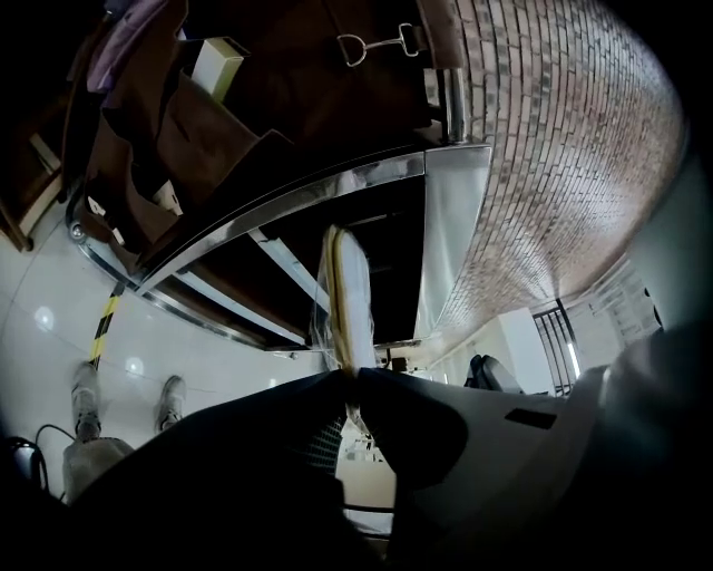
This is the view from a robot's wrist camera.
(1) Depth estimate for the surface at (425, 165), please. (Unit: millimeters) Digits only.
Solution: 143
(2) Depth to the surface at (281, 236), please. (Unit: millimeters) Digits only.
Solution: 265
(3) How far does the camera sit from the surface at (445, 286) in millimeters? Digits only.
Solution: 343
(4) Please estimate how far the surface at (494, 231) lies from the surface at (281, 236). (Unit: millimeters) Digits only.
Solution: 1140
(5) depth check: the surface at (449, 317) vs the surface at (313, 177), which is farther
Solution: surface at (449, 317)
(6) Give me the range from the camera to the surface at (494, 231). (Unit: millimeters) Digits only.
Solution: 820
